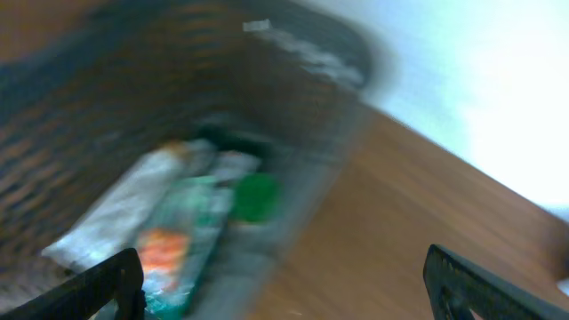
### Gripper-to-grey basket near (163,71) alignment offset, please. Give it in cm.
Left by 17.7 cm, up by 0.5 cm

### Quick check: fingertips to the grey basket, along the approach axis, how far, in cm?
35.8 cm

